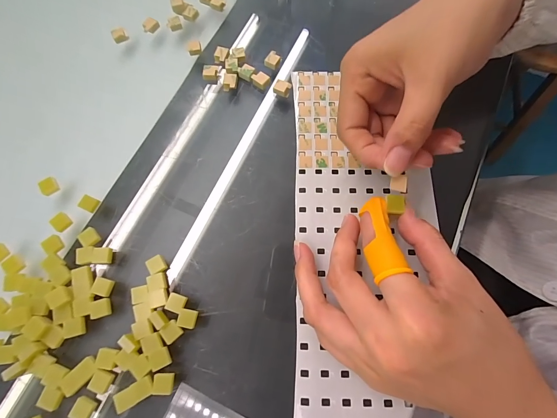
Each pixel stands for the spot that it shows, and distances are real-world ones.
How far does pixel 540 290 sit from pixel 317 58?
1027mm

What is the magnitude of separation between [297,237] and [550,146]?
4.550 ft

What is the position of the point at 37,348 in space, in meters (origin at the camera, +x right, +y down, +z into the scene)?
(-0.143, 0.082, 0.173)

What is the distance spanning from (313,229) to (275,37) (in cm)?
116.2

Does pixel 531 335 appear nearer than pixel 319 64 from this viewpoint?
Yes

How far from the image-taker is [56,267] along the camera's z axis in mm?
190

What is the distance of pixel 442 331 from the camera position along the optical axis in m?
0.126

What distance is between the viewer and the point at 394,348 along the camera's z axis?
13.4cm

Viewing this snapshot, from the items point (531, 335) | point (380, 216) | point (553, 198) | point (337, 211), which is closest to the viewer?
point (380, 216)

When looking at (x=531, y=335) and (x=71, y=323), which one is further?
(x=531, y=335)

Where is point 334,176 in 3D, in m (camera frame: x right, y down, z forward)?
(0.040, -0.024, 0.212)

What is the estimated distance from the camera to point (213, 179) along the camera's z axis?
102.4 cm

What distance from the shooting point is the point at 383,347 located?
138mm

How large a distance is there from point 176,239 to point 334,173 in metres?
0.855

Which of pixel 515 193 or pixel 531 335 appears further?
pixel 515 193

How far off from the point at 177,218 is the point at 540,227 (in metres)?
0.909

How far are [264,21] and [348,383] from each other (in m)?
1.252

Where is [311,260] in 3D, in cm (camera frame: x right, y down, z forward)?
(2.0, 3.1, 17.7)

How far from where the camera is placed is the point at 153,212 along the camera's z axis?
0.933m

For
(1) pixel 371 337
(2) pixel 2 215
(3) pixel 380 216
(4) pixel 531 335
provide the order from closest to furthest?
(1) pixel 371 337
(3) pixel 380 216
(4) pixel 531 335
(2) pixel 2 215

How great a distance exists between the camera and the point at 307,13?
110.5 cm

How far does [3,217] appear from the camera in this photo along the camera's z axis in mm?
939

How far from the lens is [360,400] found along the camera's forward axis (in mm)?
168
